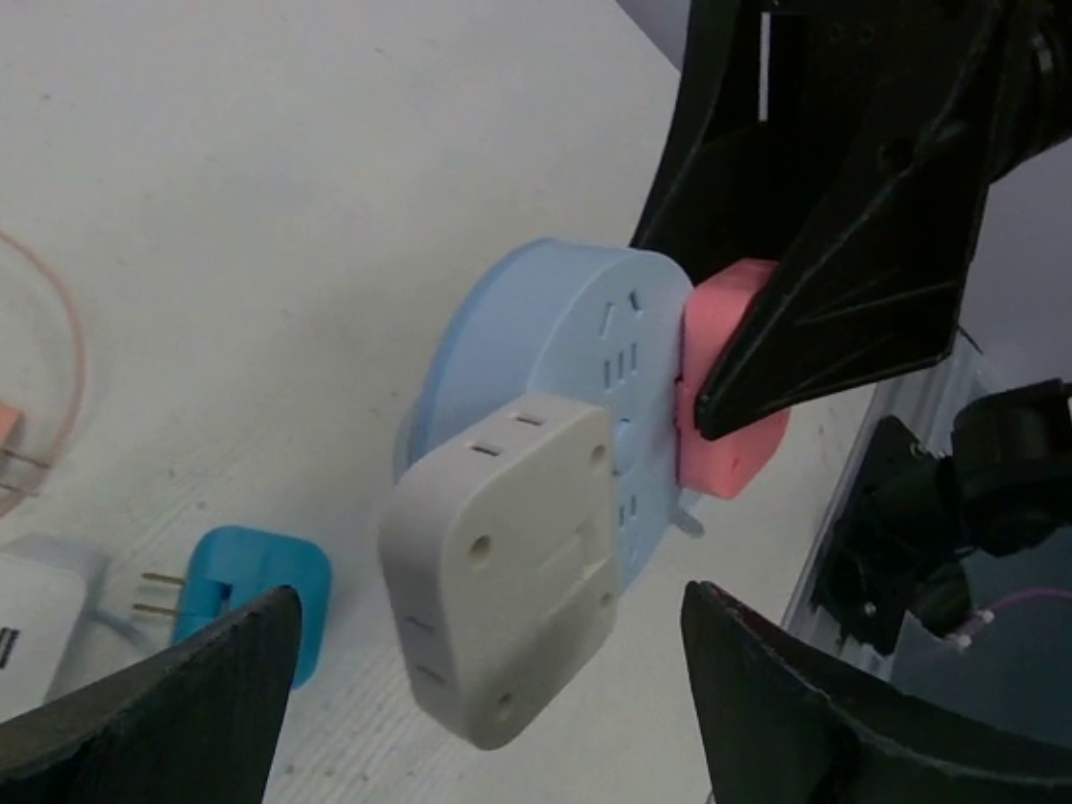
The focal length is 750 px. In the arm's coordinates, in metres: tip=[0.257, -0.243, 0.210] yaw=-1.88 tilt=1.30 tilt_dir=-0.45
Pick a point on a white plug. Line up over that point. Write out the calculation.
White plug: pixel (497, 537)
Where the gripper would land: (492, 591)
Error right in the image ≈ -0.007 m
Error up in the image ≈ 0.005 m
Image right, in the arm's axes = (cos(yaw), sin(yaw)) = (cos(-1.88), sin(-1.88)) = (-0.304, -0.953)
Image up, in the arm's axes = (-sin(yaw), cos(yaw)) = (0.953, -0.304)
Move = error right · image right + error up · image up = -0.007 · (-0.304, -0.953) + 0.005 · (0.953, -0.304) = (0.007, 0.005) m
Target = tip + move = (0.257, -0.243) + (0.007, 0.005) = (0.264, -0.238) m
Distance to move = √(0.007² + 0.005²) = 0.009 m
Lined up to begin with (within 0.02 m)? 0.009 < 0.02, so yes
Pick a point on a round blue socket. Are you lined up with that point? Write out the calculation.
Round blue socket: pixel (574, 322)
Where the gripper would land: (492, 591)
Error right in the image ≈ 0.010 m
Error up in the image ≈ 0.057 m
Image right, in the arm's axes = (cos(yaw), sin(yaw)) = (cos(-1.88), sin(-1.88)) = (-0.304, -0.953)
Image up, in the arm's axes = (-sin(yaw), cos(yaw)) = (0.953, -0.304)
Move = error right · image right + error up · image up = 0.010 · (-0.304, -0.953) + 0.057 · (0.953, -0.304) = (0.051, -0.027) m
Target = tip + move = (0.257, -0.243) + (0.051, -0.027) = (0.308, -0.270) m
Distance to move = √(0.051² + (-0.027)²) = 0.058 m
Lined up (within 0.02 m)? 0.058 ≥ 0.02, so no
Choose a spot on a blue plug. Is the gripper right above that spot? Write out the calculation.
Blue plug: pixel (237, 562)
Where the gripper would land: (492, 591)
Error right in the image ≈ -0.028 m
Error up in the image ≈ 0.052 m
Image right, in the arm's axes = (cos(yaw), sin(yaw)) = (cos(-1.88), sin(-1.88)) = (-0.304, -0.953)
Image up, in the arm's axes = (-sin(yaw), cos(yaw)) = (0.953, -0.304)
Move = error right · image right + error up · image up = -0.028 · (-0.304, -0.953) + 0.052 · (0.953, -0.304) = (0.058, 0.011) m
Target = tip + move = (0.257, -0.243) + (0.058, 0.011) = (0.315, -0.232) m
Distance to move = √(0.058² + 0.011²) = 0.059 m
Lined up (within 0.02 m)? 0.059 ≥ 0.02, so no
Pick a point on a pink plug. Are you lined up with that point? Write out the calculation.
Pink plug: pixel (720, 470)
Where the gripper would land: (492, 591)
Error right in the image ≈ 0.081 m
Error up in the image ≈ 0.050 m
Image right, in the arm's axes = (cos(yaw), sin(yaw)) = (cos(-1.88), sin(-1.88)) = (-0.304, -0.953)
Image up, in the arm's axes = (-sin(yaw), cos(yaw)) = (0.953, -0.304)
Move = error right · image right + error up · image up = 0.081 · (-0.304, -0.953) + 0.050 · (0.953, -0.304) = (0.023, -0.092) m
Target = tip + move = (0.257, -0.243) + (0.023, -0.092) = (0.280, -0.335) m
Distance to move = √(0.023² + (-0.092)²) = 0.095 m
Lined up (within 0.02 m)? 0.095 ≥ 0.02, so no
